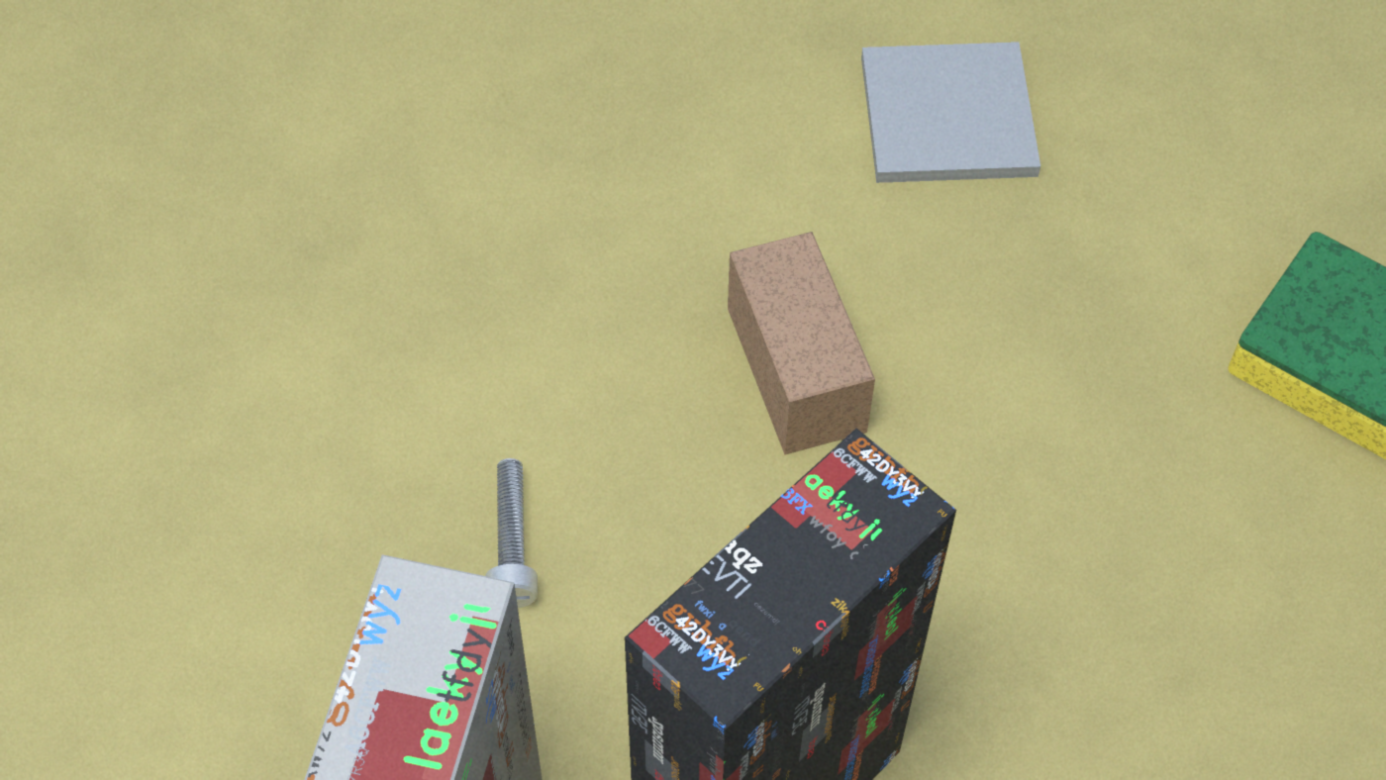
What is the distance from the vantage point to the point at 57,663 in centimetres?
76.5

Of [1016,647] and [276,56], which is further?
[276,56]

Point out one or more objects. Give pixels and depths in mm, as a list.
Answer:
- box (799, 342): 793 mm

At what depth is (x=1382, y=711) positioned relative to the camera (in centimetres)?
75.9

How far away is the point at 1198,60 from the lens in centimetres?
92.0

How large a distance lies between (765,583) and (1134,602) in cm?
24.5

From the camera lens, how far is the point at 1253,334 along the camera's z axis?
0.814 metres

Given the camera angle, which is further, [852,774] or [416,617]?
[852,774]

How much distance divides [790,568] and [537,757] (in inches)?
6.08

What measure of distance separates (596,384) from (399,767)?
0.946ft

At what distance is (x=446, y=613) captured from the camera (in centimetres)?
58.8

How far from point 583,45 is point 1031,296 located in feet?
0.742

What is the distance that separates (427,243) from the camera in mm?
865

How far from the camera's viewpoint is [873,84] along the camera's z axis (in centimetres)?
90.2

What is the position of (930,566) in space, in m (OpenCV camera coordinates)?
(0.069, 0.051, 0.616)

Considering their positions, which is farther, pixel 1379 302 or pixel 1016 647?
pixel 1379 302

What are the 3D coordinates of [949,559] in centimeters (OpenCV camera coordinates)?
(9.6, 6.3, 79.0)

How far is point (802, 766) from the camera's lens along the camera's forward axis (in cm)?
65.3
